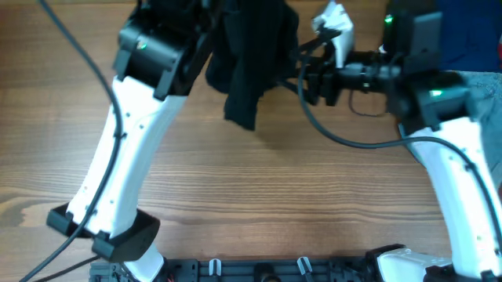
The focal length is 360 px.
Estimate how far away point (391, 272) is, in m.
0.634
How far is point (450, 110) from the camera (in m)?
0.422
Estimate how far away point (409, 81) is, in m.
0.438
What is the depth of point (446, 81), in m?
0.433
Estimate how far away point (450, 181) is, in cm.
41.0
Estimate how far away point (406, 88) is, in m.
0.435
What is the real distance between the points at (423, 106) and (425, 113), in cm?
1.0
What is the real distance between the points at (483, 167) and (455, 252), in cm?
10.6
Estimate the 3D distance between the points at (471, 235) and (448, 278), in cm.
6.3
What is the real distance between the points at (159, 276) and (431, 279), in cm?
47.7
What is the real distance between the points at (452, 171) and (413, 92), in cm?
10.0
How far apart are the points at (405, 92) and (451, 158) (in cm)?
9.3
